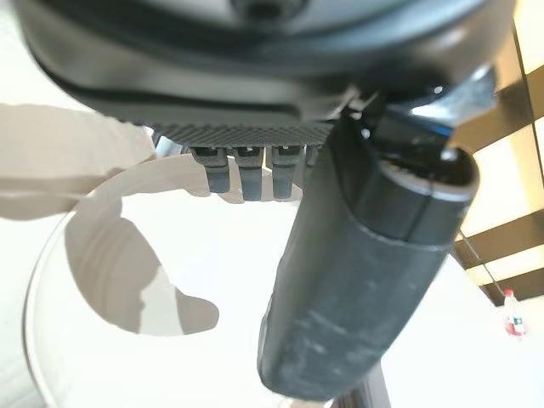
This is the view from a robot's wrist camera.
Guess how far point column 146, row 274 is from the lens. 16.9 centimeters
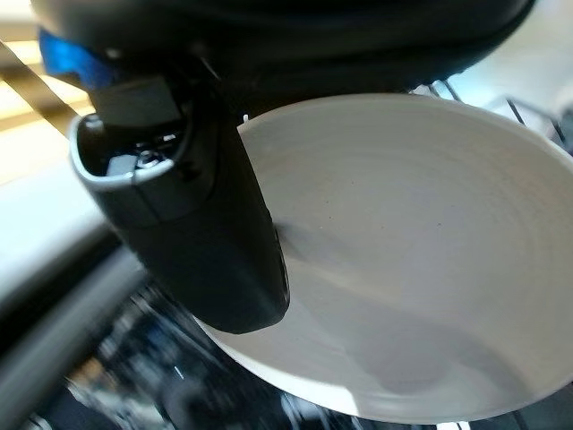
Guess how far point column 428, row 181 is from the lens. 12.5 centimeters
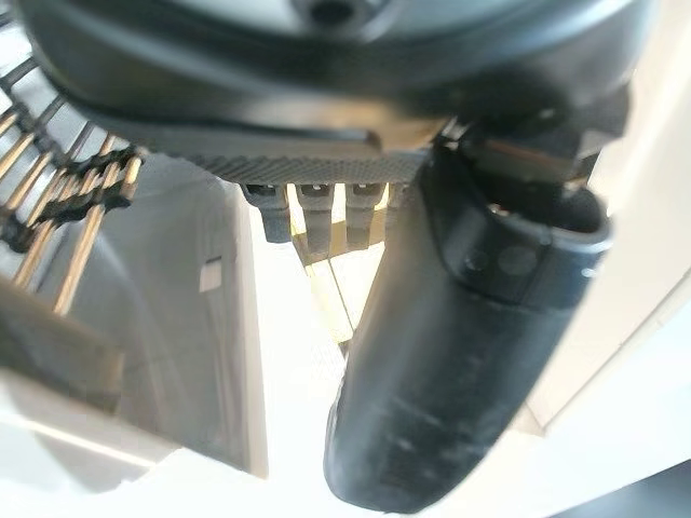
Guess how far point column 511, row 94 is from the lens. 4.9 centimeters
